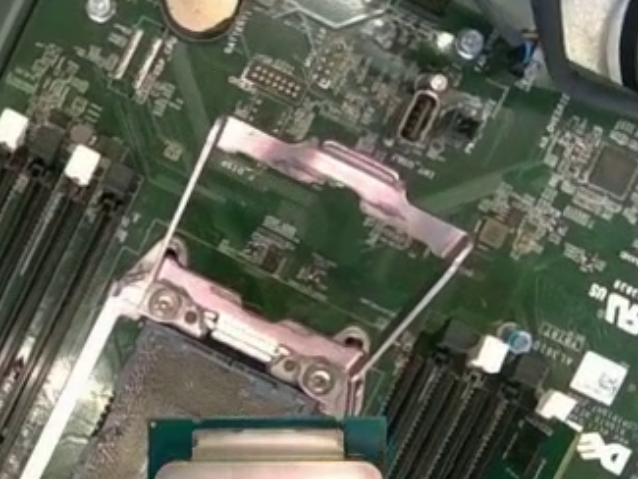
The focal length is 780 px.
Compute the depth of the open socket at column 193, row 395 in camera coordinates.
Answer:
21.2 centimetres
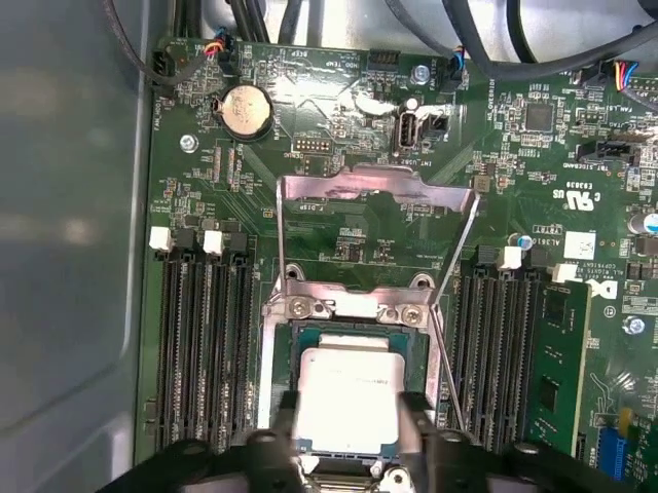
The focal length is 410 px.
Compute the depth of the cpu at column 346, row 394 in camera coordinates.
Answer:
16.9 centimetres
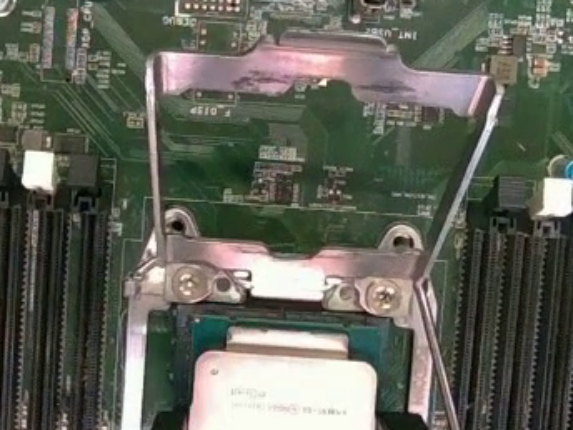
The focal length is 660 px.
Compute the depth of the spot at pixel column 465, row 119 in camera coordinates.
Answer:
16.6 centimetres
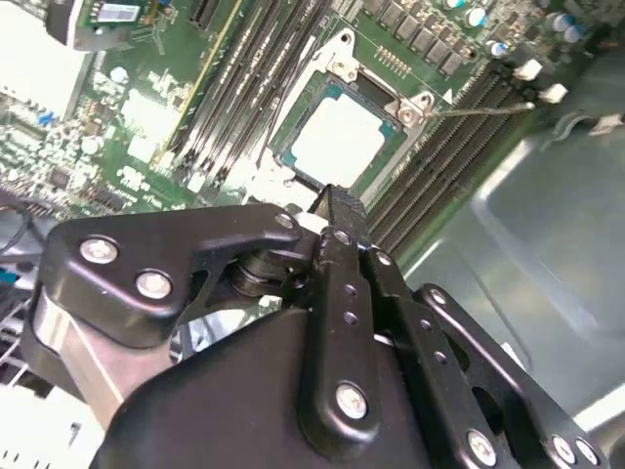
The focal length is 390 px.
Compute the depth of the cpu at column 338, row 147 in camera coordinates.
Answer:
22.5 centimetres
